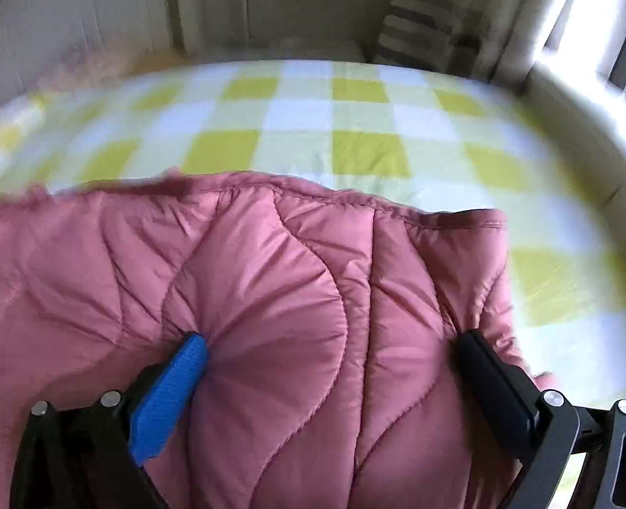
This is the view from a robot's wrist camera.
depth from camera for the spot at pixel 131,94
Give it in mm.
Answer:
303
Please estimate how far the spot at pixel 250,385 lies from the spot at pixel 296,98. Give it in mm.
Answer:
263
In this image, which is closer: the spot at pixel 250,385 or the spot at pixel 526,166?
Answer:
spot at pixel 250,385
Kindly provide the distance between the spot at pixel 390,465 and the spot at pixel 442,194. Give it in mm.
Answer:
178
